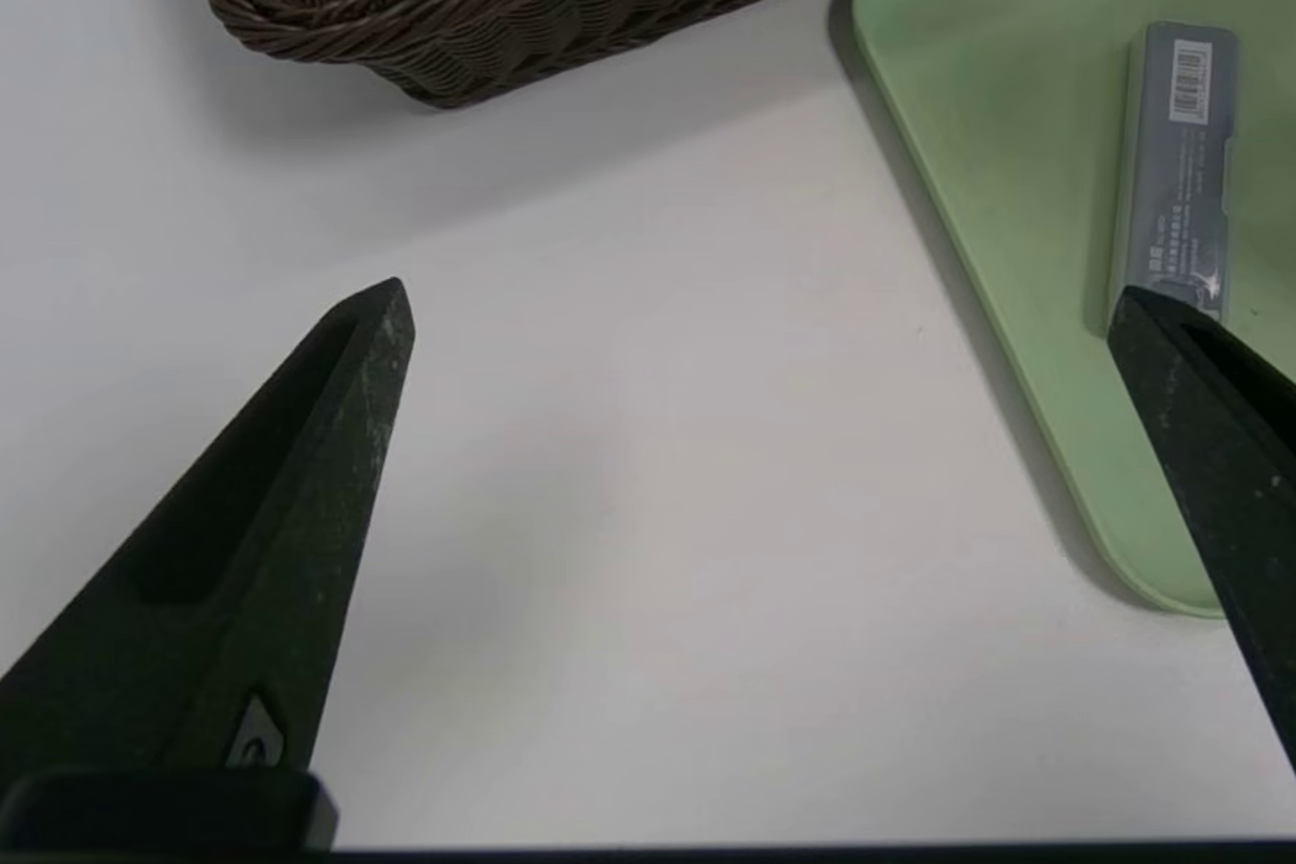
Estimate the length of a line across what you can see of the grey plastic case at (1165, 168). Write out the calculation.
Physical span: about 3.5 cm
Endpoints: (1122, 166), (1227, 171)
Span in pixels = sqrt((1227 - 1122)^2 + (171 - 166)^2) = 105 px
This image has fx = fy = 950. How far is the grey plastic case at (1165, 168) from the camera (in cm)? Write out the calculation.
Depth = focal length * physical span / span in pixels = 950 * 3.5 / 105 = 31.7 cm
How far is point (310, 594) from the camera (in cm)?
8.7
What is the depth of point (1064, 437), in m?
0.313
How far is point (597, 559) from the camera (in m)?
0.314
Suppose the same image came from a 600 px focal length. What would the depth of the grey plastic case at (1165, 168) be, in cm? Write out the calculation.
Depth = focal length * physical span / span in pixels = 600 * 3.5 / 105 = 20.0 cm
